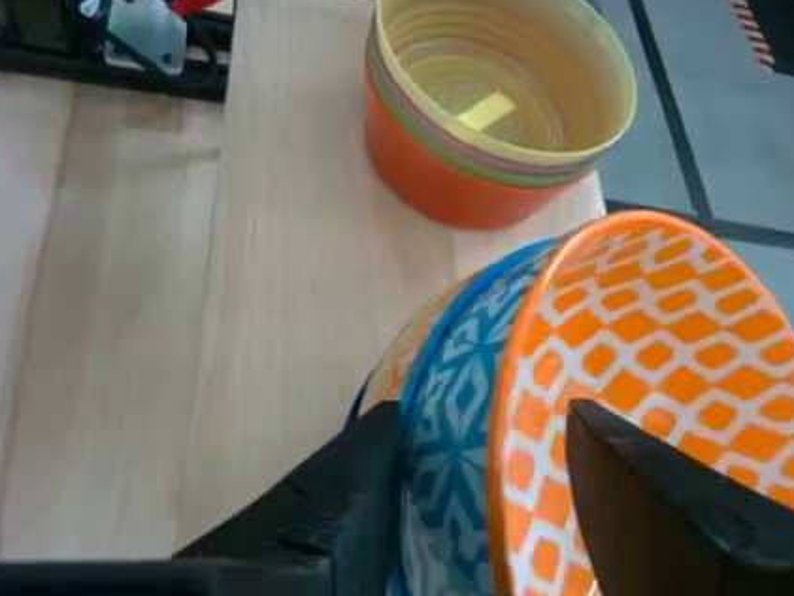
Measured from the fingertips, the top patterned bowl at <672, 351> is 0.07 metres away.
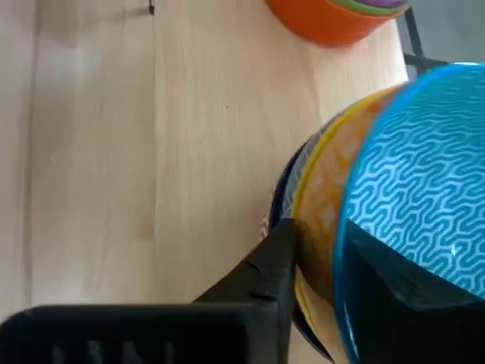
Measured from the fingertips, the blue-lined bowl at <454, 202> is 0.08 metres away.
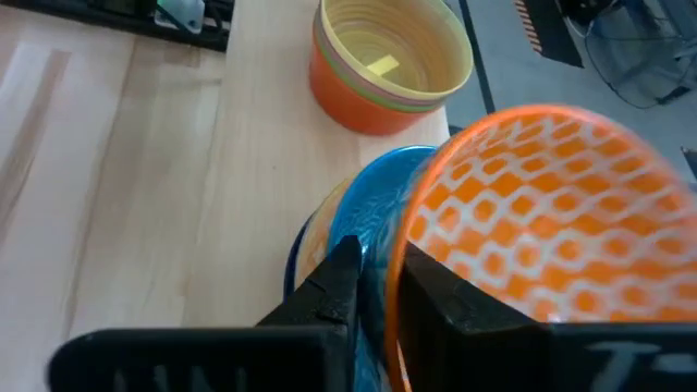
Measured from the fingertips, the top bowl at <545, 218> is 0.08 metres away.
